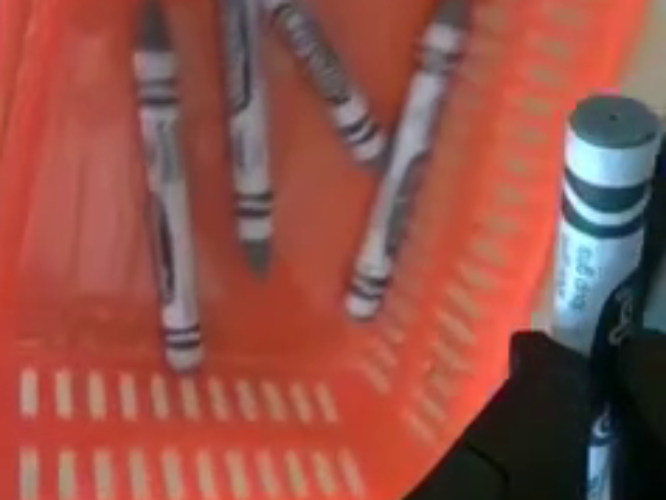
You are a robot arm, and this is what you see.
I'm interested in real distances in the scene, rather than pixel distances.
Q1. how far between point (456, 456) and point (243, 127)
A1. Just about 6.3 in.

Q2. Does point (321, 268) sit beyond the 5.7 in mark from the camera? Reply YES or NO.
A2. YES.

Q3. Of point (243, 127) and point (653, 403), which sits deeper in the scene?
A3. Point (243, 127) is farther.

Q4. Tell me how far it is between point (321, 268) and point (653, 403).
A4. I get 6.7 in.

